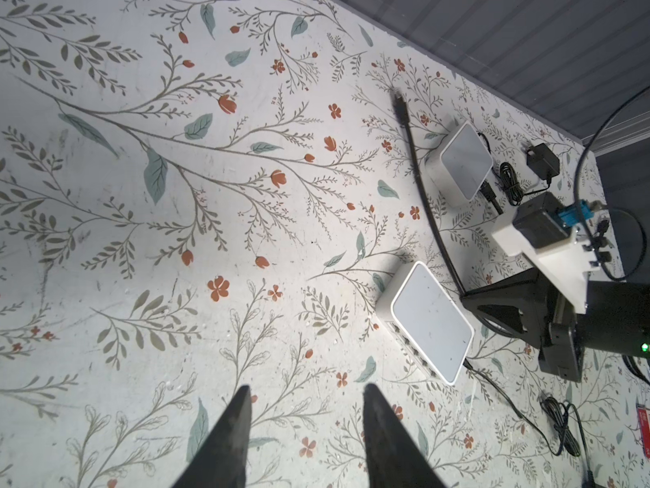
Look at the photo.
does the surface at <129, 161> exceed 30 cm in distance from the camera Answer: Nope
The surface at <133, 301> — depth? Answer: 17.4 cm
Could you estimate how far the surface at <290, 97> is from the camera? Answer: 27.3 cm
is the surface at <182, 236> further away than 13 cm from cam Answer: Yep
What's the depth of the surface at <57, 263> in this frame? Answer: 15.8 cm
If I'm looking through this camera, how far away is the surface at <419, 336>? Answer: 26.7 cm
